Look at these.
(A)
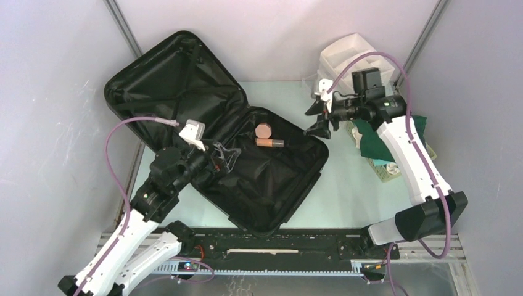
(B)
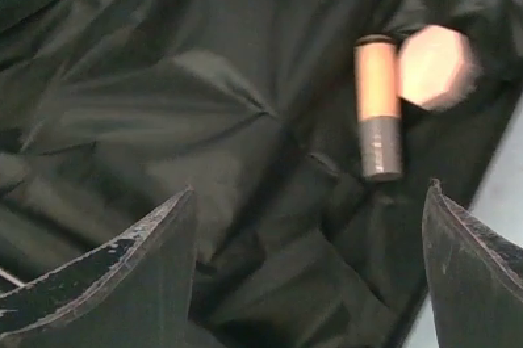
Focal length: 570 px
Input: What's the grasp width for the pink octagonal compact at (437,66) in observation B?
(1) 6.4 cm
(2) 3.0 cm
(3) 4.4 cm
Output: 1
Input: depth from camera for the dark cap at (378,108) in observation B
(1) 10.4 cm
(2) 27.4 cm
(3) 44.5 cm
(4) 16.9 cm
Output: 3
